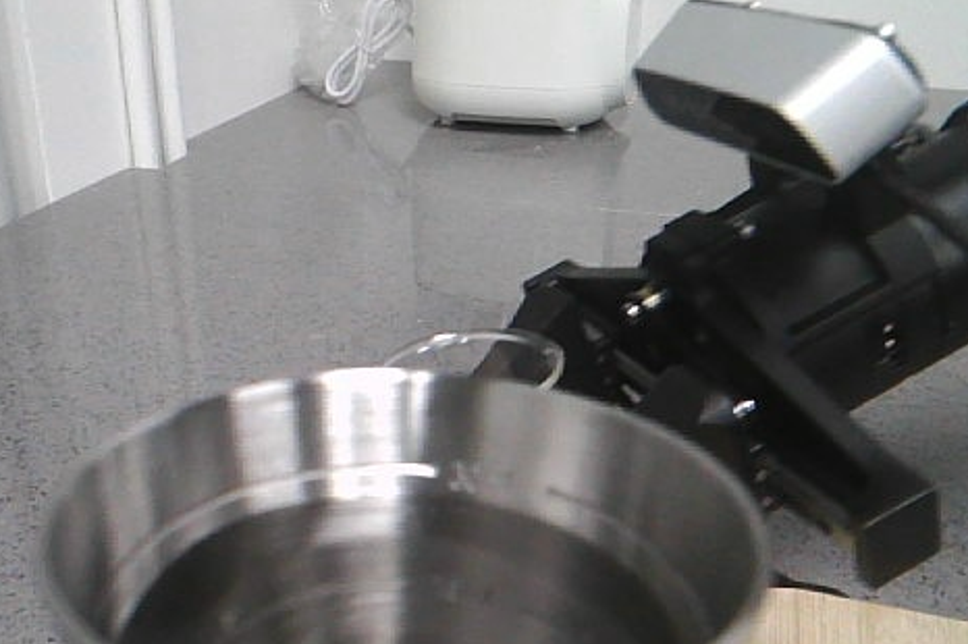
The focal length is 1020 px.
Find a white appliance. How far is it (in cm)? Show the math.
Pixel: (520, 40)
Edge pixels: (416, 45), (632, 45)
Size in pixels = 632 - 416 = 216 px
Real size ≈ 20.3 cm
Distance from the camera = focal length · real size / size in pixels = 1020 · 20.3 / 216 = 95.9 cm
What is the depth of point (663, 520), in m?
0.091
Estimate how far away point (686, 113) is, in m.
0.252
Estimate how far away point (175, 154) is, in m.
0.887
